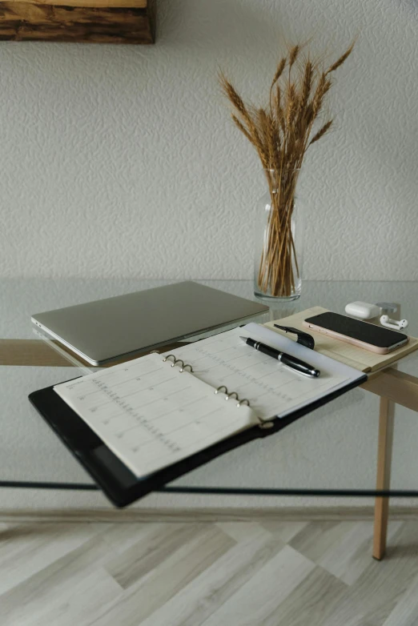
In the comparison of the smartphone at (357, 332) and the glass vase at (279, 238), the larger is the glass vase.
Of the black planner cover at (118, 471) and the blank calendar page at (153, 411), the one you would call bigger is the black planner cover.
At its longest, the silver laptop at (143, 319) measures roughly 33.0 cm.
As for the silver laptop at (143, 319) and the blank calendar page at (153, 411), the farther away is the silver laptop.
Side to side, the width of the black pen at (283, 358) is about 1.2 cm.
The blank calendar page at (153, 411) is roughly 13.2 cm across.
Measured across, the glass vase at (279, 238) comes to 7.6 cm.
